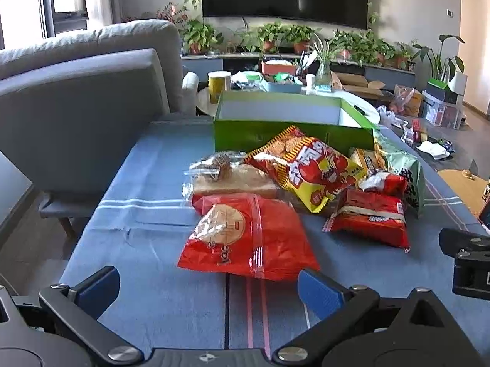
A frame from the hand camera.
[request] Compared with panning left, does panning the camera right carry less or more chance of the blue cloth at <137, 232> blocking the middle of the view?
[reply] Less.
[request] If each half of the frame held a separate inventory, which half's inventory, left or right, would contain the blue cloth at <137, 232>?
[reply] Left.
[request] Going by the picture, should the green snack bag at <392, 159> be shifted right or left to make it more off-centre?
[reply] Right.
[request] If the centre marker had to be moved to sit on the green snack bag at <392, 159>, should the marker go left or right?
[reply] Right.
